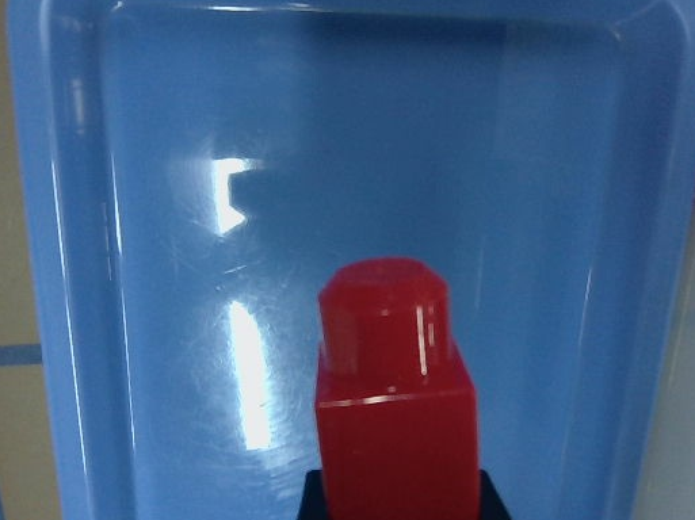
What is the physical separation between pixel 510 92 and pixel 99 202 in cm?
17.3

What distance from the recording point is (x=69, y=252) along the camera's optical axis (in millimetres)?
238

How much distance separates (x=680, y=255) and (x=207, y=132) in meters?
0.20

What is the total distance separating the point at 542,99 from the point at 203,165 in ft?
0.47

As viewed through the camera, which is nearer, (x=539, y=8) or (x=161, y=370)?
(x=539, y=8)

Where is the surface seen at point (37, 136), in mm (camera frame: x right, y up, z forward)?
(-109, 44, 223)

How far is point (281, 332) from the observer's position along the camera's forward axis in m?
0.28

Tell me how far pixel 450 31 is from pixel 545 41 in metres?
0.04

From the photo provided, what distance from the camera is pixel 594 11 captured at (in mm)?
249

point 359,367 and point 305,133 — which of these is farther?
point 305,133

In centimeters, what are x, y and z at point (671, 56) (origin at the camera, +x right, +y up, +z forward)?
(12.6, 7.9, 24.7)

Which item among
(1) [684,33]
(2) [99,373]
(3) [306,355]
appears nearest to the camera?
(1) [684,33]

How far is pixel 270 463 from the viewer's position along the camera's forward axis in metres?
0.30

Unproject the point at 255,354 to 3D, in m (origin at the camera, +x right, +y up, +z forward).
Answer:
(-0.042, -0.043, 0.282)

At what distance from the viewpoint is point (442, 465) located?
4.68 inches

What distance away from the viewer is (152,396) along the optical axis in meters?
0.28

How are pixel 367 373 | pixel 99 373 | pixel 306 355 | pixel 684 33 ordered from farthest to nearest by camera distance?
pixel 306 355 > pixel 99 373 > pixel 684 33 > pixel 367 373

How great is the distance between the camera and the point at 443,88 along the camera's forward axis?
259 millimetres

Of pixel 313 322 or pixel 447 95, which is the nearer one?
pixel 447 95

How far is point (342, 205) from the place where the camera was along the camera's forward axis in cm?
26.8

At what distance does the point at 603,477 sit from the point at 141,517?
22.1cm

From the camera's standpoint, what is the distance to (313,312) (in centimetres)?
28.0

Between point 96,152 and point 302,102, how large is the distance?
3.28 inches
